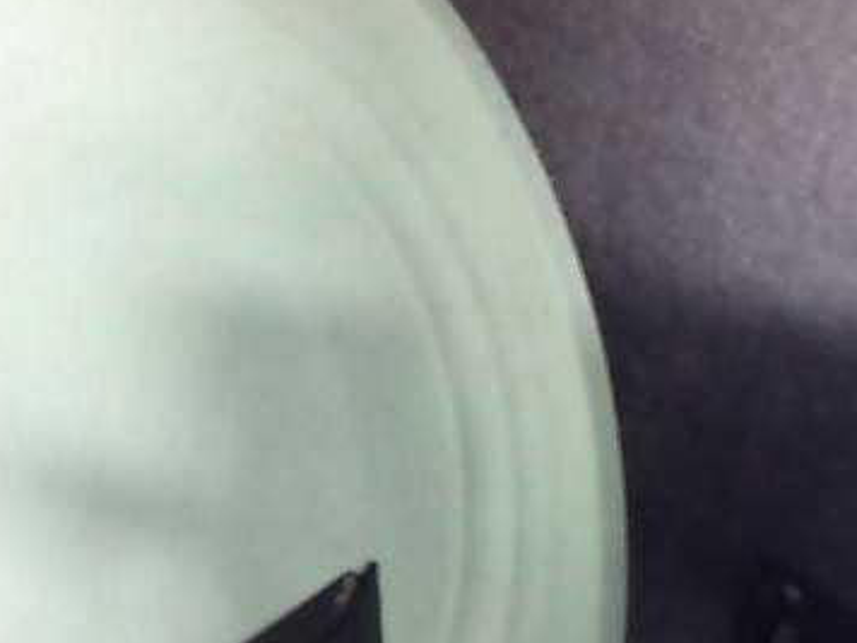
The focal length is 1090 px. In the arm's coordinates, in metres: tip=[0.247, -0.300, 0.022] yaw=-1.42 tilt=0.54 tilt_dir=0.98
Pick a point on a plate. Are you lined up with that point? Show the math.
Plate: pixel (188, 311)
Spot straight below the gripper: (571, 593)
Offset right in the image ≈ -0.058 m
Offset up in the image ≈ 0.036 m
Image right, in the arm's axes = (cos(yaw), sin(yaw)) = (cos(-1.42), sin(-1.42)) = (0.150, -0.989)
Image up, in the arm's axes = (-sin(yaw), cos(yaw)) = (0.989, 0.150)
Move = offset right × image right + offset up × image up = -0.058 × (0.150, -0.989) + 0.036 × (0.989, 0.150) = (0.027, 0.063) m
New position = tip + move = (0.247, -0.300) + (0.027, 0.063) = (0.274, -0.237) m
Length of the move = √(0.027² + 0.063²) = 0.069 m
Lined up (within 0.02 m)? 0.069 ≥ 0.02, so no
